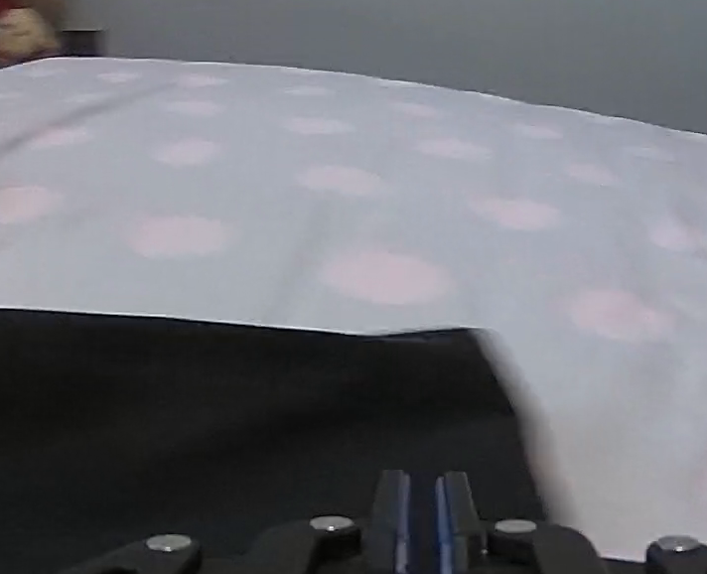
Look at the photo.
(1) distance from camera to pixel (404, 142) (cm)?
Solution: 72 cm
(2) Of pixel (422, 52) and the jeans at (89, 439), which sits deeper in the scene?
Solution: pixel (422, 52)
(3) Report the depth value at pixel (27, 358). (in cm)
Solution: 26 cm
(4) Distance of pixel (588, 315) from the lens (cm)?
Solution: 43 cm
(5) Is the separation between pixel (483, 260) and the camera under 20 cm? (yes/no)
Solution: no
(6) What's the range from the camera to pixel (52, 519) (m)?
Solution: 0.23 m
